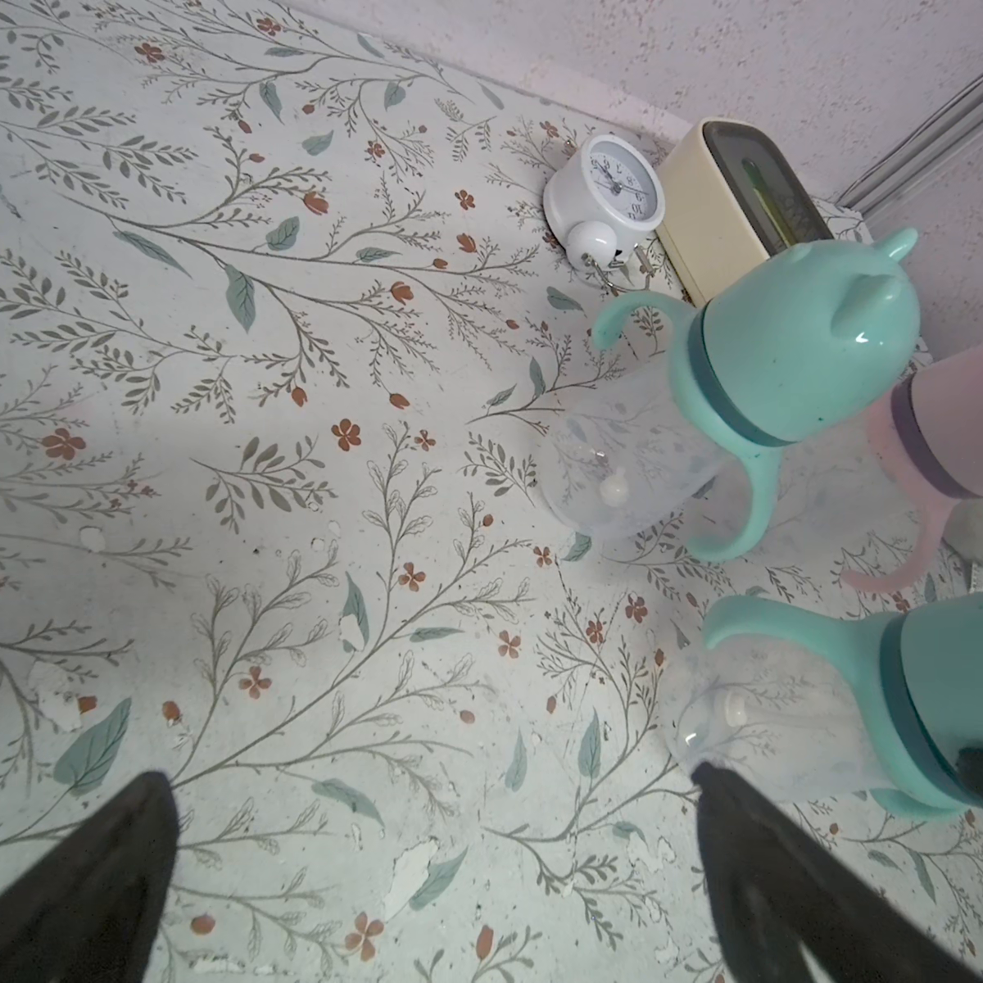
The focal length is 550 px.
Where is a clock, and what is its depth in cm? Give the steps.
Pixel: (600, 192)
Endpoints: (565, 164), (639, 243)
Size in pixels = √((639 − 565)² + (243 − 164)²) = 108 px
True size ≈ 7.4 cm
Distance from the camera = focal length × true size ÷ size in pixels = 550 × 7.4 ÷ 108 = 37.7 cm
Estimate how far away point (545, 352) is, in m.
0.36
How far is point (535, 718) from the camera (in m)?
0.27
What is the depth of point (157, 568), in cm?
23.0
